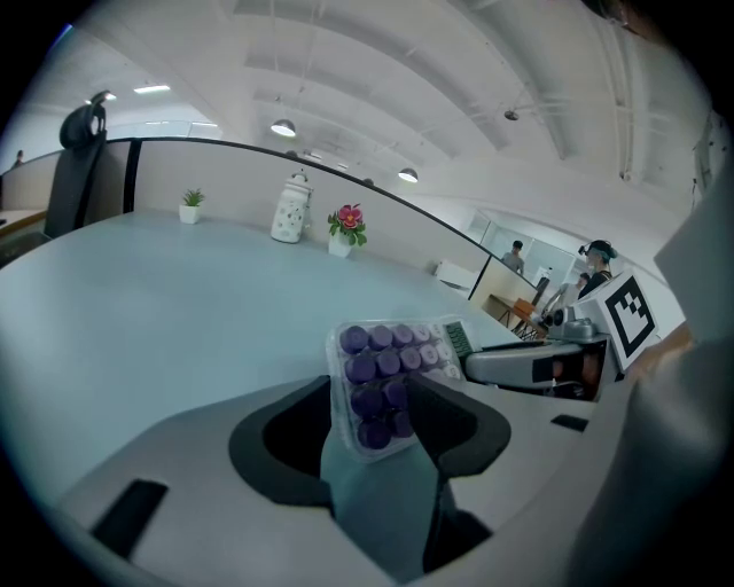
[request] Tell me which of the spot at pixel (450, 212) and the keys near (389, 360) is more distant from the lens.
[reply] The spot at pixel (450, 212) is more distant.
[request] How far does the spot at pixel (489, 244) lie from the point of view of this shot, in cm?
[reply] The depth is 444.1 cm.
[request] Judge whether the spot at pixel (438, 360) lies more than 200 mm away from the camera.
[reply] no
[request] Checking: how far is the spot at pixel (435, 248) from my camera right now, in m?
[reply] Estimated at 0.786 m.
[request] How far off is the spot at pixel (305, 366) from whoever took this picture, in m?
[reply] I'd say 0.145 m.
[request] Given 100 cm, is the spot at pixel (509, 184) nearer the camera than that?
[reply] no
